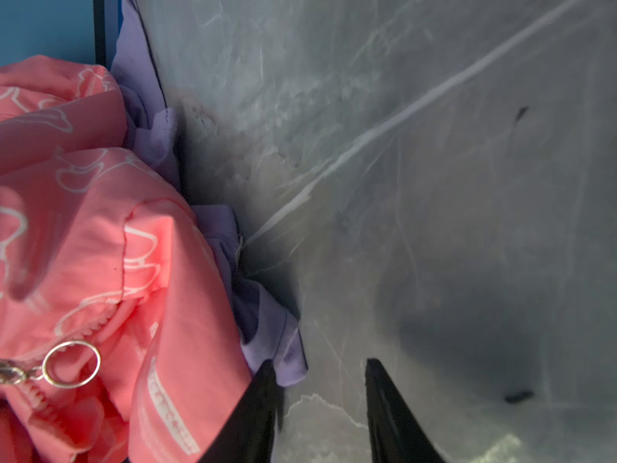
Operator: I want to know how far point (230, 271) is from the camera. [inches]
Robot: 5.6 inches
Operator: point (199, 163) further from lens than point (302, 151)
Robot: Yep
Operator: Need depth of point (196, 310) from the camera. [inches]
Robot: 4.3 inches
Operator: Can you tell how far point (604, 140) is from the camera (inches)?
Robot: 2.2 inches
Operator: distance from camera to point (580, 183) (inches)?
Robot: 2.4 inches
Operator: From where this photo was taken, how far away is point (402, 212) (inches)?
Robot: 3.7 inches
